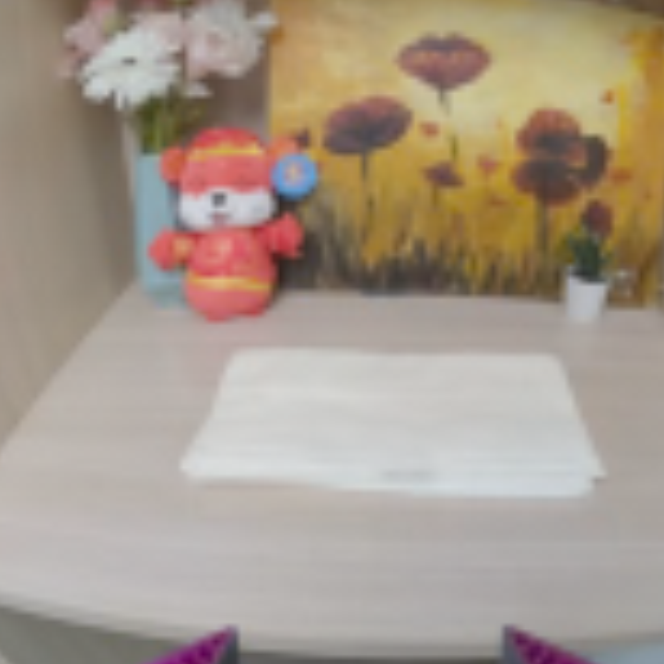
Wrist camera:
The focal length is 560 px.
### What's the front-to-back distance from point column 377, row 647 to point column 654, row 415, relative to the camera?
(a) 10 centimetres
(b) 26 centimetres
(c) 6 centimetres
(d) 16 centimetres
(d) 16 centimetres

### Which is the more distant of point column 222, row 80 and point column 151, row 486?
(a) point column 151, row 486
(b) point column 222, row 80
(b) point column 222, row 80

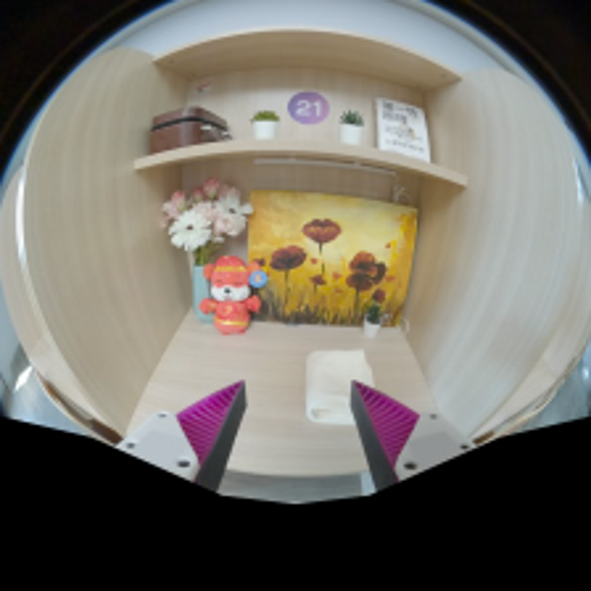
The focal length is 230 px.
### What's the front-to-back distance from point column 344, row 386 to point column 207, row 368, relative to the camera?
(a) 9 centimetres
(b) 35 centimetres
(c) 17 centimetres
(d) 69 centimetres
(a) 9 centimetres

### Which is the more distant of point column 130, row 378 and point column 375, row 283?
(a) point column 375, row 283
(b) point column 130, row 378
(a) point column 375, row 283

